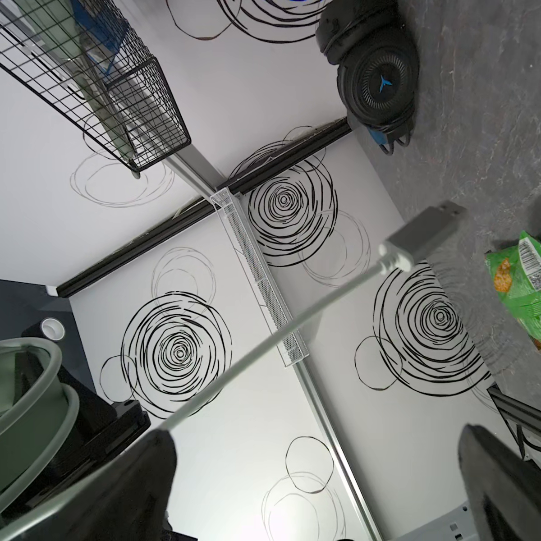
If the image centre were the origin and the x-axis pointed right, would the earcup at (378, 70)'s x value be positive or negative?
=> positive
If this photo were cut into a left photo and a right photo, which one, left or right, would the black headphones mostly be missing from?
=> left
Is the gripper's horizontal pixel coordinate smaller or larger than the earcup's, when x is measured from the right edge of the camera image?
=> larger
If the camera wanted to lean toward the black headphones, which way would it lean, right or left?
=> right
